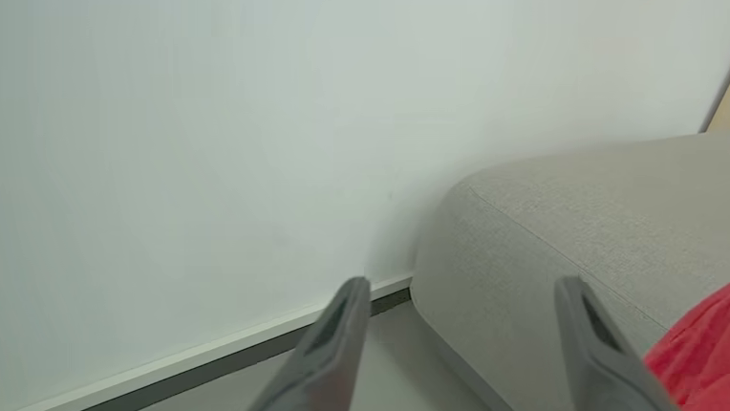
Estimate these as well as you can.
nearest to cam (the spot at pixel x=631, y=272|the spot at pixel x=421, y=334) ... spot at pixel x=631, y=272
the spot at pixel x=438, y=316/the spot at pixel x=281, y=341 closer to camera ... spot at pixel x=438, y=316
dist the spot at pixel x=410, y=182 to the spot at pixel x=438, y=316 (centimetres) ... 26
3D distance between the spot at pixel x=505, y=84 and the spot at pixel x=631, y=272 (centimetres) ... 45
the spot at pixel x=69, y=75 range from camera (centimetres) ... 48
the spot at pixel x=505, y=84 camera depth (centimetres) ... 83
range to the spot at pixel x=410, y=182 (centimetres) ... 81
